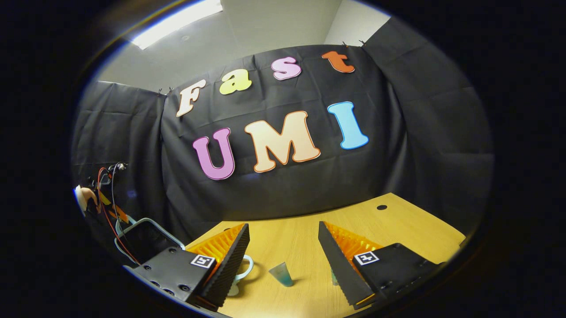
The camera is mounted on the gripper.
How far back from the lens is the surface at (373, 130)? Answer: 65.6 cm.
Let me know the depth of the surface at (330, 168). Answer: 69.4 cm.
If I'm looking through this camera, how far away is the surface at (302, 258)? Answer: 38.2 cm.
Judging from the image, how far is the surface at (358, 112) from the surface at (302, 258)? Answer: 83.7 cm.
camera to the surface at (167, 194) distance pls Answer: 84.2 cm.
